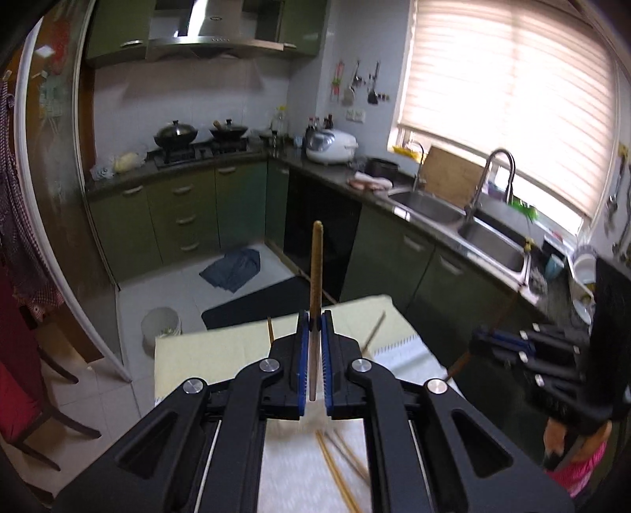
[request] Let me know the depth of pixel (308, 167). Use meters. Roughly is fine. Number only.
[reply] 1.4
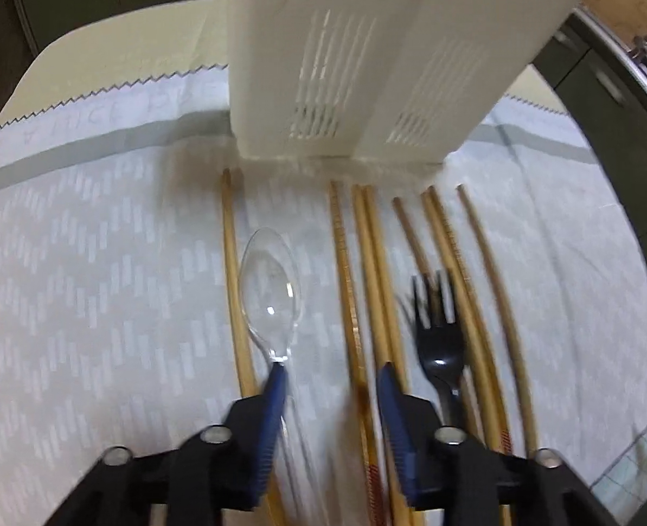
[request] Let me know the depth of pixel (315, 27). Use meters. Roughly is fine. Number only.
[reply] 0.1
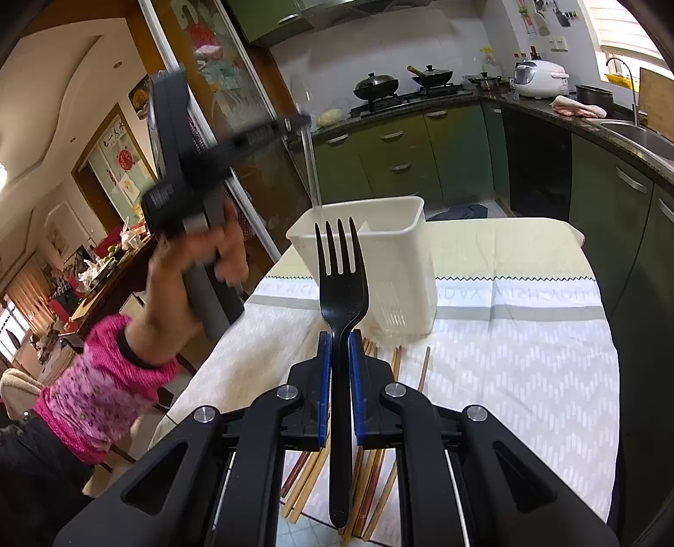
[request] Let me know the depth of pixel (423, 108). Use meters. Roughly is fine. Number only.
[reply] 1.3
